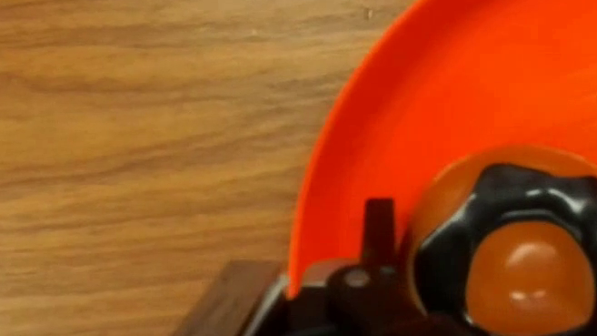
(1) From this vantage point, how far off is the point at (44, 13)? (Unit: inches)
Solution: 8.4
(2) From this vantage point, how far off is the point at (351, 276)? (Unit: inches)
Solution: 4.8
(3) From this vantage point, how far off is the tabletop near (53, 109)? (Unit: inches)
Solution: 8.4
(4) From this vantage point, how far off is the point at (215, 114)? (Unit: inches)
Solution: 7.8
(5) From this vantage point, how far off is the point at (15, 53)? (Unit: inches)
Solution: 8.5
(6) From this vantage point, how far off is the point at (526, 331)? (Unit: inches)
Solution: 5.6
